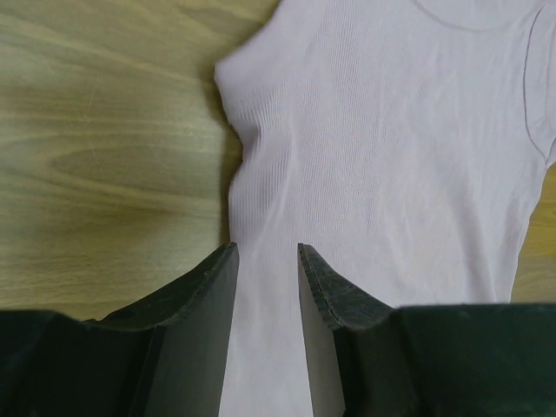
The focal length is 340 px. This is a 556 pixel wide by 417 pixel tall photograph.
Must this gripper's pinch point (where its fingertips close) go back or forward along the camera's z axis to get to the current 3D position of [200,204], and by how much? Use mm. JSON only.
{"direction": "forward", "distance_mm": 30}

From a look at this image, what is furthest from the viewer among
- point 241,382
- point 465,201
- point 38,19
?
point 465,201

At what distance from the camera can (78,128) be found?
14.4cm

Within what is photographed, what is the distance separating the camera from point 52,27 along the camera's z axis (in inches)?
5.17

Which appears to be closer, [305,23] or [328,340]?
[328,340]

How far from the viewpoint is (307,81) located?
193mm

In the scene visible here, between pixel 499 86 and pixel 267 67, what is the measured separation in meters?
0.23

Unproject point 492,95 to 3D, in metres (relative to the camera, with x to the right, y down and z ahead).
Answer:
(0.180, -0.100, 0.286)

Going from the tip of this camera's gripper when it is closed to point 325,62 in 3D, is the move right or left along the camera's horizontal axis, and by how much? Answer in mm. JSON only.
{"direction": "right", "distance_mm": 32}

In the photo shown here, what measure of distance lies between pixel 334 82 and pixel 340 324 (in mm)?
174

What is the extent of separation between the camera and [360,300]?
84mm

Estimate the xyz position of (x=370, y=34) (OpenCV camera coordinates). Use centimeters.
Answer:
(5.5, -11.0, 20.7)

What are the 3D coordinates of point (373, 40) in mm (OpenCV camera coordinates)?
(58, -108, 210)

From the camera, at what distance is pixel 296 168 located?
0.20 meters

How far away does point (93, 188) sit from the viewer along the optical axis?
152mm

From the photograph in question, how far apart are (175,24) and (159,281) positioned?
125 mm

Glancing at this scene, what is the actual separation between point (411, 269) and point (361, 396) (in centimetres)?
25.3

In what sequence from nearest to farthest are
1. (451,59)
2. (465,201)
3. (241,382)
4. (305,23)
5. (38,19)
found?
(38,19), (305,23), (241,382), (451,59), (465,201)

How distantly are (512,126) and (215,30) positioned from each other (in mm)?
291

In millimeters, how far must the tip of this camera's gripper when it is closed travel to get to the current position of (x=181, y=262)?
58

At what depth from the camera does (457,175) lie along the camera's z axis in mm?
289

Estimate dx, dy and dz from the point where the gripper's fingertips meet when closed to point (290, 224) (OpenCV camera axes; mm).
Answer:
(12, -9, 63)

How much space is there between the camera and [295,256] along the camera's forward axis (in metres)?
0.22

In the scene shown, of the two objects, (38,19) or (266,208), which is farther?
(266,208)

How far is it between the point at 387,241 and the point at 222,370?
0.590 ft

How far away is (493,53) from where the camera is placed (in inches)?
10.75

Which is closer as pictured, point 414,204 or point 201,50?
point 201,50
